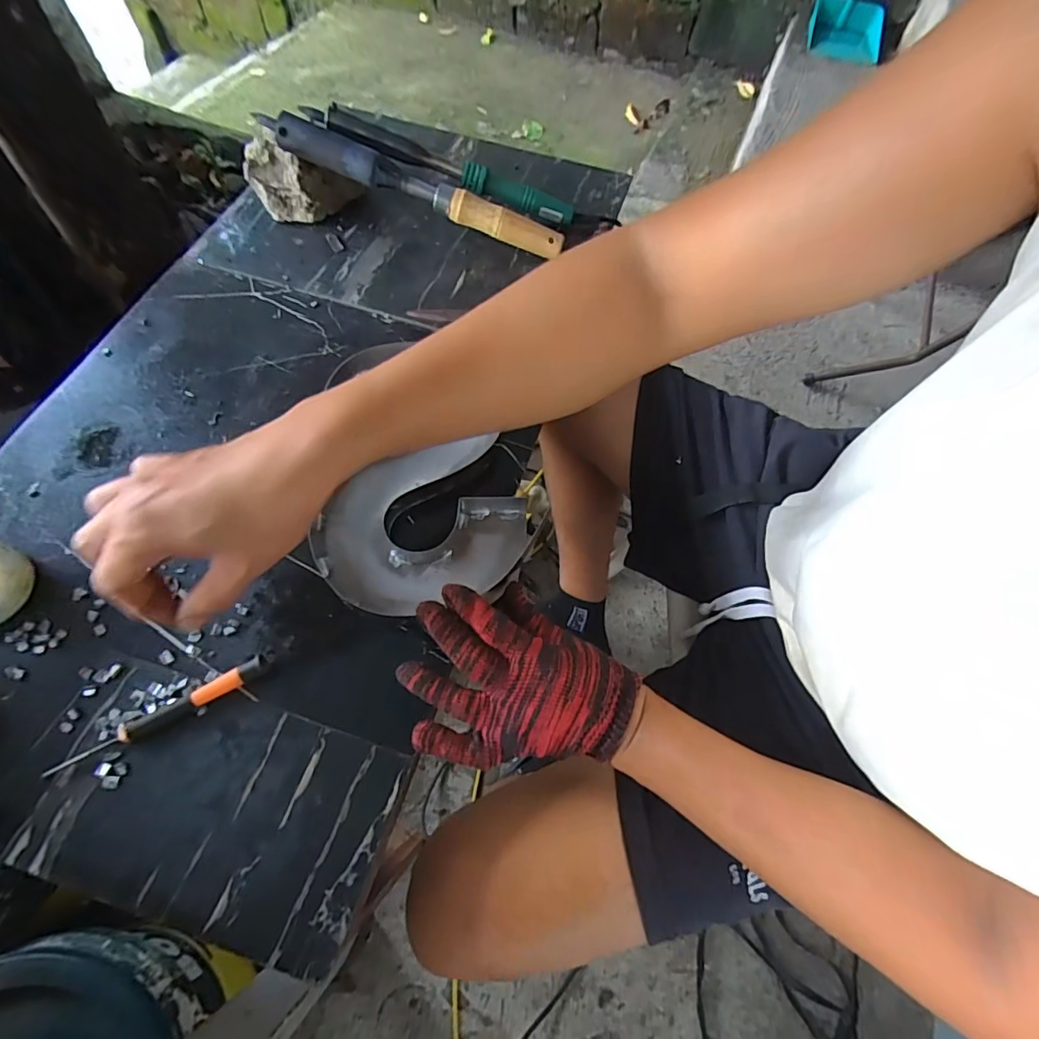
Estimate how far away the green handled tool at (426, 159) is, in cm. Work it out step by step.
Edges: (303, 105), (574, 219)
True span across the line of sight ≈ 31.5 cm
Span in pixels = √((574 - 303)² + (219 - 105)²) = 294 px
Focal length ≈ 520 px
Distance from the camera = focal length · true span / span in pixels = 520 · 31.5 / 294 = 55.7 cm
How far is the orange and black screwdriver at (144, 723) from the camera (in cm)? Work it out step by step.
Edges: (42, 778), (271, 660)
True span across the line of sight ≈ 17.1 cm
Span in pixels = √((271 - 42)² + (778 - 660)²) = 258 px
Distance from the camera = focal length · true span / span in pixels = 520 · 17.1 / 258 = 34.5 cm
